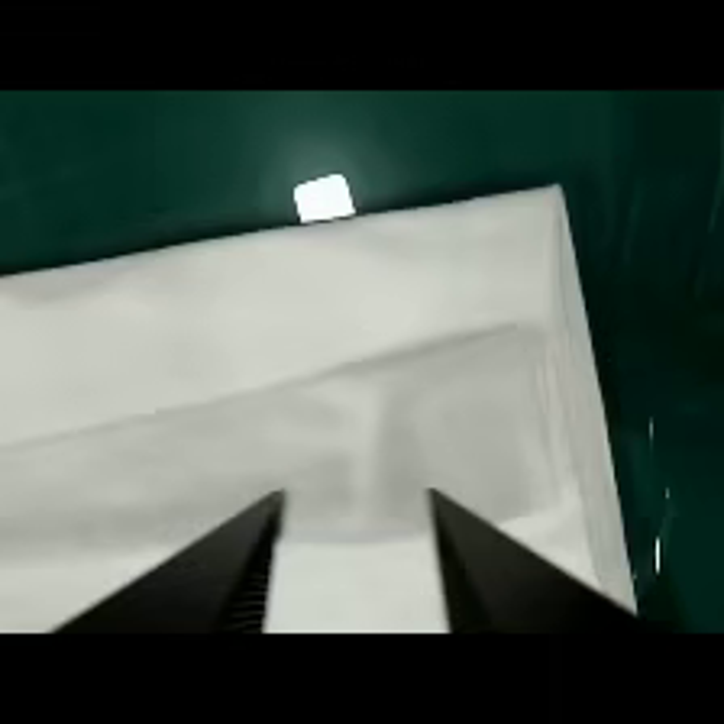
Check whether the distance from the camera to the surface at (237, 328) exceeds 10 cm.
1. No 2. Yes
2

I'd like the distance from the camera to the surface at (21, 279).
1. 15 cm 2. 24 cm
2

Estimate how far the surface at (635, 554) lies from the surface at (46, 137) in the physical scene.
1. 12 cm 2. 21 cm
2

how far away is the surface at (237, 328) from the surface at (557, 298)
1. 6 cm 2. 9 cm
2

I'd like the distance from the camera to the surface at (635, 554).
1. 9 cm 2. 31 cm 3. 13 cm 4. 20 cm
4

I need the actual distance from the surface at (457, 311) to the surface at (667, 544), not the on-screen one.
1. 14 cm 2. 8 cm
2

